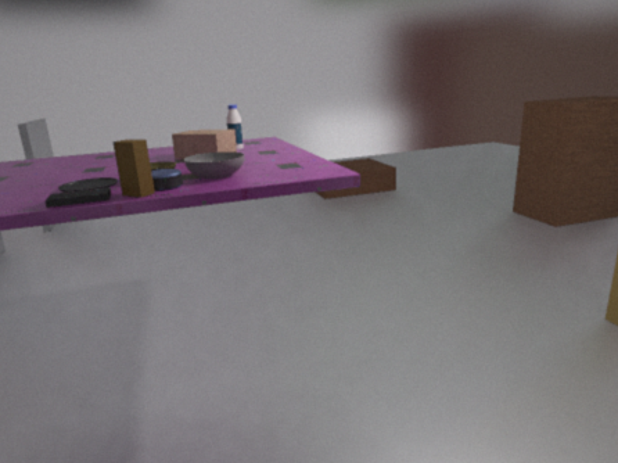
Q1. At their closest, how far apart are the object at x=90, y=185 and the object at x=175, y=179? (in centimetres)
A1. Approx. 8 cm.

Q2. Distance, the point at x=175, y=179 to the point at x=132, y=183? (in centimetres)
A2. Approx. 9 cm.

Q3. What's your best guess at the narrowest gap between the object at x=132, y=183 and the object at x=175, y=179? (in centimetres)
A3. Approx. 1 cm.

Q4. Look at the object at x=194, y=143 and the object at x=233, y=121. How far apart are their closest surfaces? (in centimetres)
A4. Approx. 9 cm.

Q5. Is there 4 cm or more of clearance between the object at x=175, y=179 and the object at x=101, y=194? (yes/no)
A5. Yes.

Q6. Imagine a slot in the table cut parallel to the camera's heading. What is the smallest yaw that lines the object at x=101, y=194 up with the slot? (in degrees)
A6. Approx. 71°.

